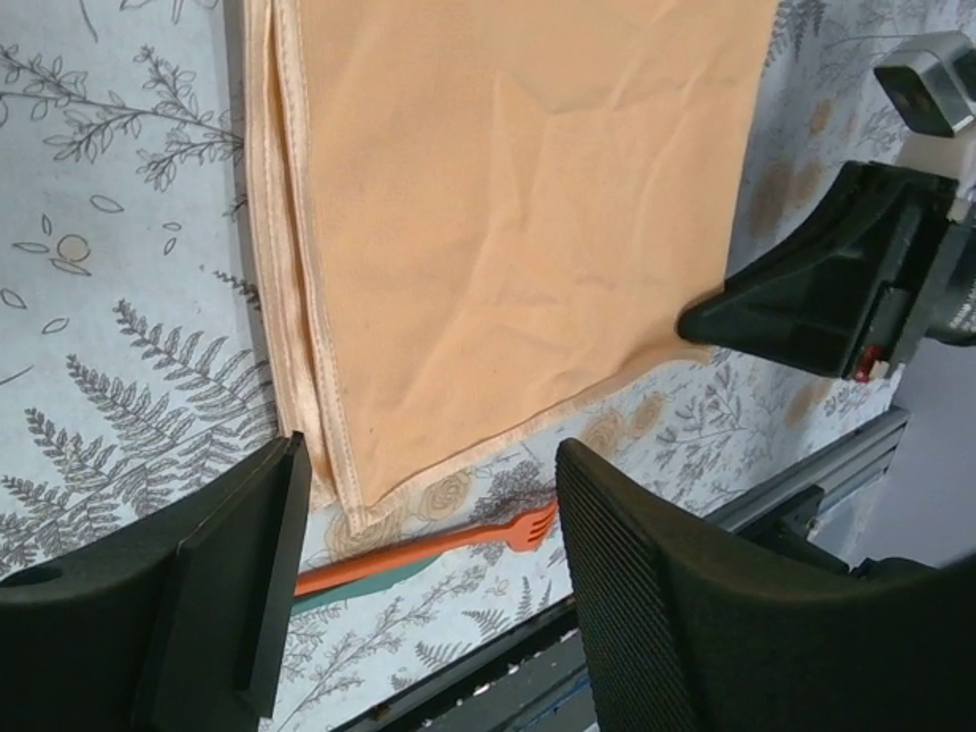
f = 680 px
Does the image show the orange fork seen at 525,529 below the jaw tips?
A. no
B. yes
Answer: B.
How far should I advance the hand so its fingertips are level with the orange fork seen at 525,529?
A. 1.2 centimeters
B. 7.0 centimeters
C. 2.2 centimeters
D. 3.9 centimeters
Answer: B.
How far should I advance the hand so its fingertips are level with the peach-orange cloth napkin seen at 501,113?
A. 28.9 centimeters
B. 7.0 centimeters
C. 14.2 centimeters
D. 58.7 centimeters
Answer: C.
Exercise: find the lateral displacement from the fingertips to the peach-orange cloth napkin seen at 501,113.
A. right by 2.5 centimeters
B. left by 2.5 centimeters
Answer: A.
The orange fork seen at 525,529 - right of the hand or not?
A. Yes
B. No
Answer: A.
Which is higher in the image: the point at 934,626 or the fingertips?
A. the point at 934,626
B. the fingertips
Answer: B.
